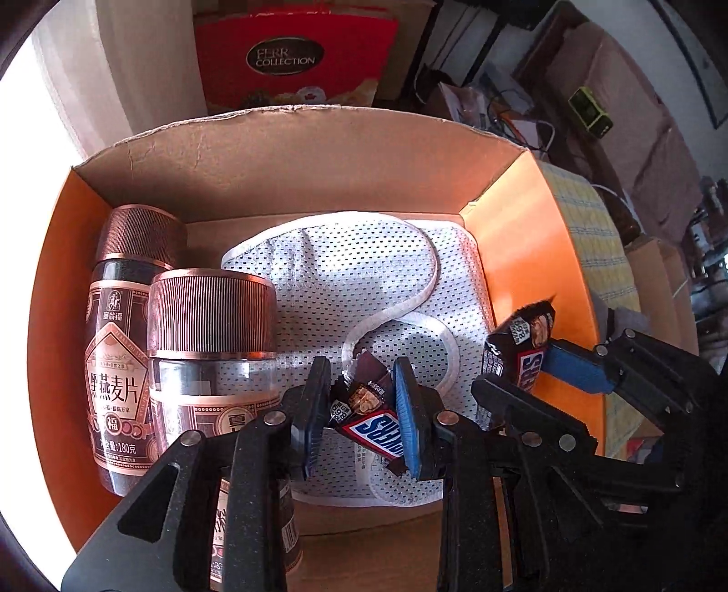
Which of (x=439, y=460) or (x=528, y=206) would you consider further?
(x=528, y=206)

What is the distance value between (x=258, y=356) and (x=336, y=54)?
0.447 m

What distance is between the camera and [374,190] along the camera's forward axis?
0.604 ft

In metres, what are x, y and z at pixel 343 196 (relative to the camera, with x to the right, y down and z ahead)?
(-0.013, -0.067, 0.187)

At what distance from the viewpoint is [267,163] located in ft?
0.484

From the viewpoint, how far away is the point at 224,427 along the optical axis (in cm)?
8.7

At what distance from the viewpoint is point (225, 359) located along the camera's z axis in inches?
3.73

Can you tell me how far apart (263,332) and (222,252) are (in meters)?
0.098

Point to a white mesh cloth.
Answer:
[328,269]

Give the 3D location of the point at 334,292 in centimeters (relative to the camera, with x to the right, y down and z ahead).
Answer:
(-1.7, 0.0, 17.8)

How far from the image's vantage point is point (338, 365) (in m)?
0.164

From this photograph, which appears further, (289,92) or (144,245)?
(289,92)

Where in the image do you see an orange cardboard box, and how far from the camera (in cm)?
(514, 237), 16.8 cm

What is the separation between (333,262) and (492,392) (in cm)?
12.5

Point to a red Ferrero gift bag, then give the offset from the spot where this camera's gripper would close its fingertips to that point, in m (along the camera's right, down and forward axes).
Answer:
(291, 59), offset (-0.107, -0.392, 0.179)

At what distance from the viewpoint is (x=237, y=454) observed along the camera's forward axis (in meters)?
0.060

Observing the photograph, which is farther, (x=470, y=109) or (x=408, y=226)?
(x=470, y=109)

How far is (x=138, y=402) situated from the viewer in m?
0.096

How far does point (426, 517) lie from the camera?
0.149m

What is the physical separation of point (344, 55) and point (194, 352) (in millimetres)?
456
